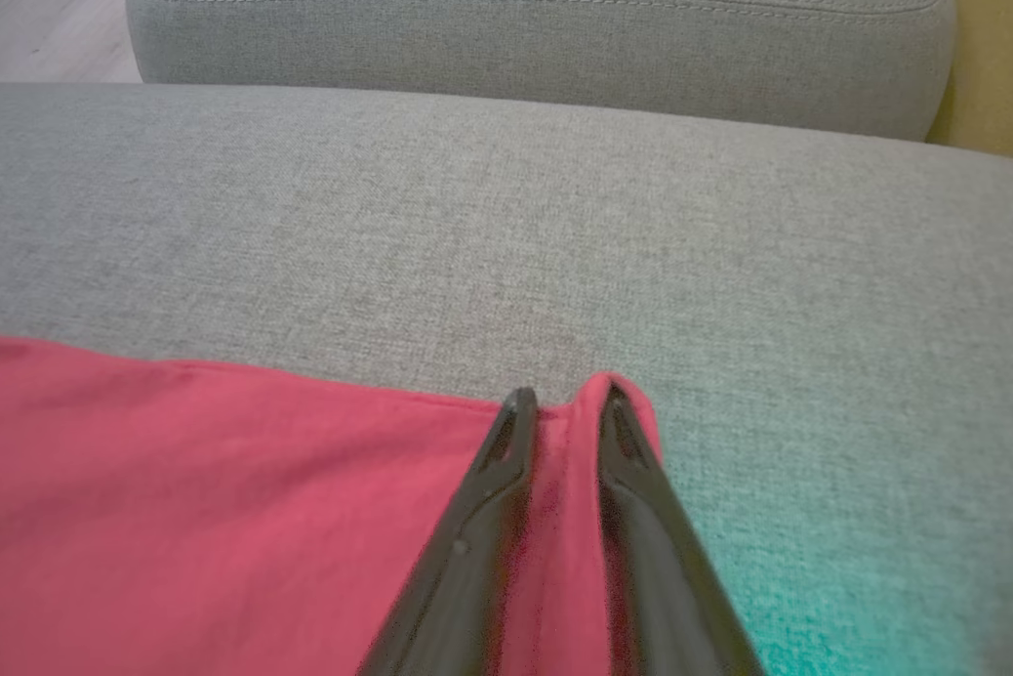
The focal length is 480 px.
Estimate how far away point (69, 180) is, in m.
0.144
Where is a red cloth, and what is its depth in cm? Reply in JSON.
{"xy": [177, 499], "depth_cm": 9.0}
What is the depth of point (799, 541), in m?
0.093
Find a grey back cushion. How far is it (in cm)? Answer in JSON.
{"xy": [540, 40], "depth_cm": 27.1}
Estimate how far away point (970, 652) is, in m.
0.084
